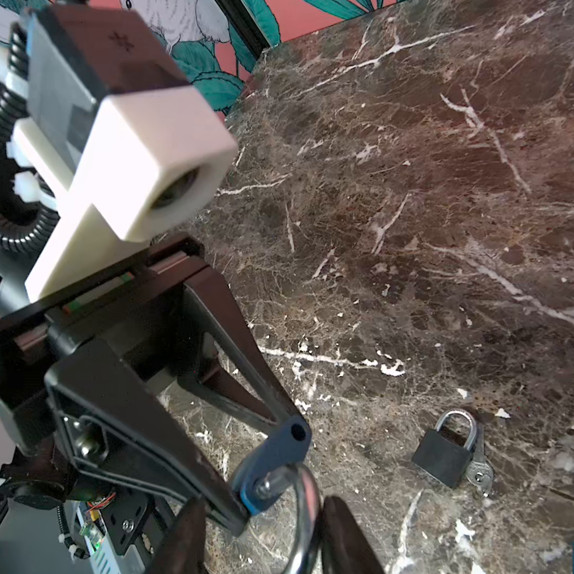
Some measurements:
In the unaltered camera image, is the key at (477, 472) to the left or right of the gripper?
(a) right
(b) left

(a) right

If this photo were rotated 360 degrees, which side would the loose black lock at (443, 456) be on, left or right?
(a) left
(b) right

(b) right

